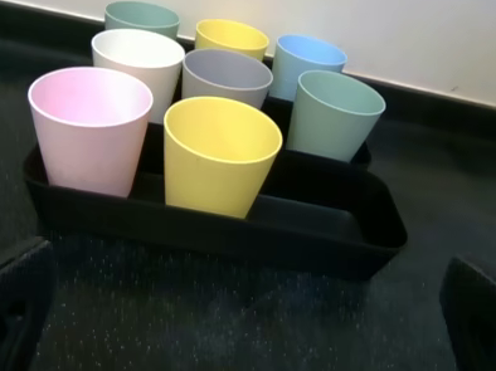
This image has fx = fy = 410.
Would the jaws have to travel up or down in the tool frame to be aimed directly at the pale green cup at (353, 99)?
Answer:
down
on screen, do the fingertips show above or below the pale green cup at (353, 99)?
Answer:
below
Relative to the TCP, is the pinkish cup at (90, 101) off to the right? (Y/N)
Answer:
N
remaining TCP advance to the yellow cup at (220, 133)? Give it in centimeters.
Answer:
19 centimeters
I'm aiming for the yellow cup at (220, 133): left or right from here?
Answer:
left
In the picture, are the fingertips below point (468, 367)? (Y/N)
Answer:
N
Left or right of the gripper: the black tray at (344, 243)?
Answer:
right
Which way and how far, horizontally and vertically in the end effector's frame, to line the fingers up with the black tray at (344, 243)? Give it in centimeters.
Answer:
right by 7 centimeters; down by 10 centimeters
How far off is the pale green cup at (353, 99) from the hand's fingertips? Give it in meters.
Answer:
0.31 meters
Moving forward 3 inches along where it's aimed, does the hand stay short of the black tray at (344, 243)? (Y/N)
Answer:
Y
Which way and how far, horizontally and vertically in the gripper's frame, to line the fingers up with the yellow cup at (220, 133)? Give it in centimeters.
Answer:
left by 2 centimeters; down by 5 centimeters
